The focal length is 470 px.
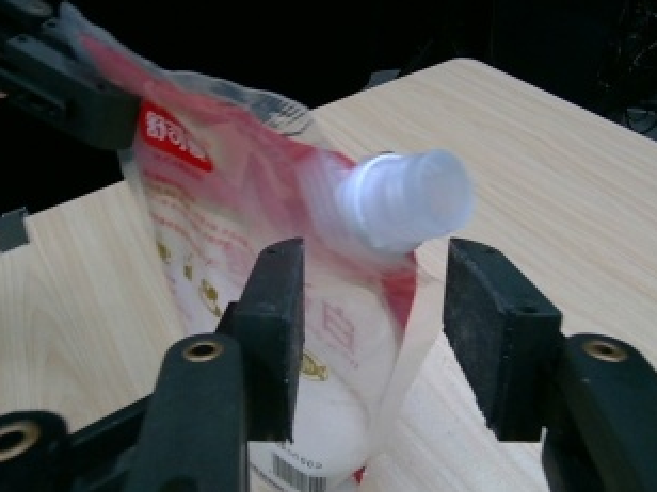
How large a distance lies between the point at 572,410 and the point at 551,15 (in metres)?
1.53

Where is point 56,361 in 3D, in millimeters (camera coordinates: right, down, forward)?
(-171, 73, 293)

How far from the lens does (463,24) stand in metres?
1.38

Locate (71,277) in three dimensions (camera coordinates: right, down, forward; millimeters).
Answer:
(-189, 24, 342)

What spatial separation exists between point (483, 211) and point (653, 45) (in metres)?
1.69

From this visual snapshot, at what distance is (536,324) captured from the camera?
7.2cm

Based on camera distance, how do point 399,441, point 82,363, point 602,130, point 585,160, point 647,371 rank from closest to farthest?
point 647,371 → point 399,441 → point 82,363 → point 585,160 → point 602,130

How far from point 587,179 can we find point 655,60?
1629mm

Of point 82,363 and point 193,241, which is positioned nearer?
point 193,241

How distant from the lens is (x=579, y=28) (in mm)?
1293

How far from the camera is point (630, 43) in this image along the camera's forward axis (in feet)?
5.09

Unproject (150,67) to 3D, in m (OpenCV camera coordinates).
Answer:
(-0.054, -0.055, 0.142)

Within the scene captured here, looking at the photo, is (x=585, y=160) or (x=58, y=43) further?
(x=585, y=160)

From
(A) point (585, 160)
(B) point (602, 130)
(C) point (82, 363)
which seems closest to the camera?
(C) point (82, 363)

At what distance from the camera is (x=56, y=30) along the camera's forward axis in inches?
6.07

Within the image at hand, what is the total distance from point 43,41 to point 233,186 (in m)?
0.09

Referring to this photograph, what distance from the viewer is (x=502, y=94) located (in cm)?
50.4

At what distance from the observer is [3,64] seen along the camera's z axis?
0.14m

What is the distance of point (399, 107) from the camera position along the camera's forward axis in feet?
1.62

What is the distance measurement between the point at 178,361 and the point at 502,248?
317 millimetres

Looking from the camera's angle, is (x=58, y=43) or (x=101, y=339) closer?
(x=58, y=43)

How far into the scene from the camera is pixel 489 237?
1.157ft

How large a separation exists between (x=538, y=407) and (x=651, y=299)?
0.970ft
